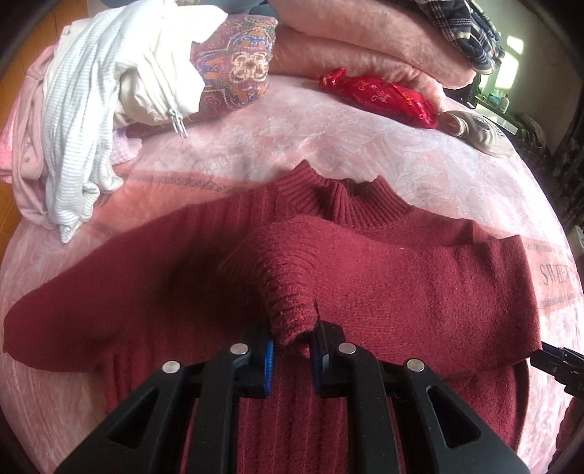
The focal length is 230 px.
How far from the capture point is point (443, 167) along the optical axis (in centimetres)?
30.5

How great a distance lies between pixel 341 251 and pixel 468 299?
0.453ft

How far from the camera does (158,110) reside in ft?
0.740

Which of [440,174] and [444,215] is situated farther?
[440,174]

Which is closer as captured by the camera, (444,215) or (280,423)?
(280,423)

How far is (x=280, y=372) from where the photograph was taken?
15.6cm

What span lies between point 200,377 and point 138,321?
0.153 metres

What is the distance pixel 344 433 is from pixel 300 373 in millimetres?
65

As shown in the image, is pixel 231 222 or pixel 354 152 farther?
pixel 354 152

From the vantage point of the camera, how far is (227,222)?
0.744ft

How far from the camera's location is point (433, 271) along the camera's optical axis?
0.562 feet

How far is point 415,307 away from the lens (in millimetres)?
152

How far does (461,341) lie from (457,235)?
0.433ft

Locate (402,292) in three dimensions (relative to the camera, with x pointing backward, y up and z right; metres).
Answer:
(-0.159, -0.035, 0.087)

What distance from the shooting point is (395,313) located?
0.150m

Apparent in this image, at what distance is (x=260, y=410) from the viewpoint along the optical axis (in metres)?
0.139

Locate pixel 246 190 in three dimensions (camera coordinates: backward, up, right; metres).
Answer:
(-0.251, 0.066, -0.052)
